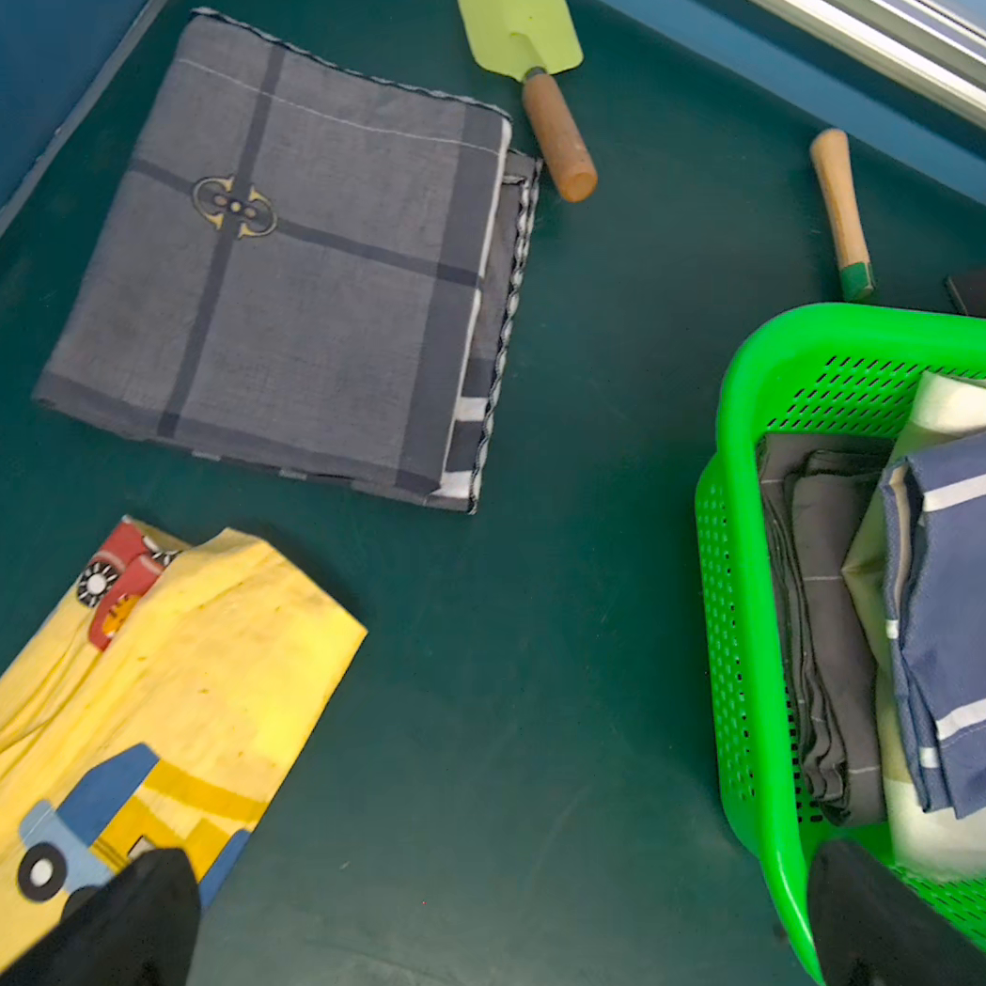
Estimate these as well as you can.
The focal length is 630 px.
Input: I need to line up with the yellow truck-print cloth at 132,743. How far sideways? I need it in centimetres. Reply in plain English.
Output: It comes to 15.3 centimetres to the left.
Input: I need to line up with the dark grey cloth at 275,308. How far sideways? I need it in centimetres. Reply in plain English.
Output: It comes to 11.6 centimetres to the left.
Input: If the end effector travels 5.1 centimetres straight along where it's pointed, does it stop short of the yellow truck-print cloth at 132,743?
Output: yes
Input: gripper pushed 19 centimetres where it points... still short of the dark grey cloth at 275,308?
Output: yes
Input: In the wrist-mounted camera's picture, how far above or below the tool's aim does the dark grey cloth at 275,308 appear? I need it in centimetres. Reply in plain English.
Output: About 1.0 centimetres up.
